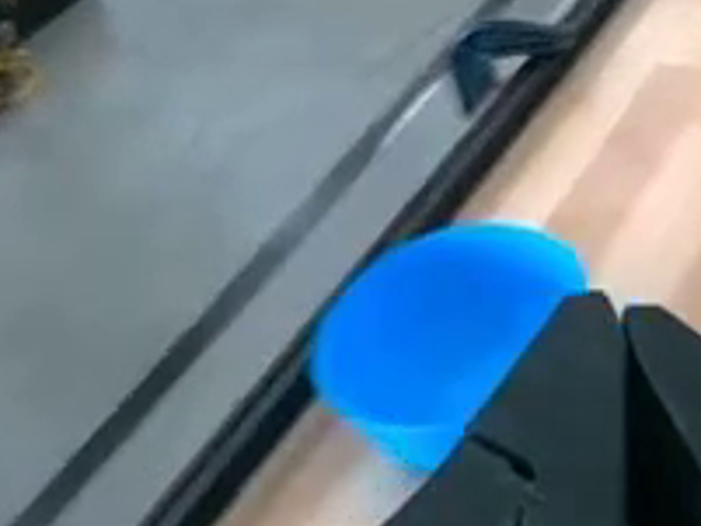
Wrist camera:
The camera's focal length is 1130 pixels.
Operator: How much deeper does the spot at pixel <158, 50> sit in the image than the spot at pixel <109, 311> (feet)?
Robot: About 2.8 feet
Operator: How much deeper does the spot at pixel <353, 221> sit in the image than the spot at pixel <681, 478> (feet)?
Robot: About 6.9 feet
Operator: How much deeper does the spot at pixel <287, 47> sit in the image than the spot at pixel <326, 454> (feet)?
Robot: About 7.8 feet
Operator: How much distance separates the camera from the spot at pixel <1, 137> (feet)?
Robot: About 10.0 feet
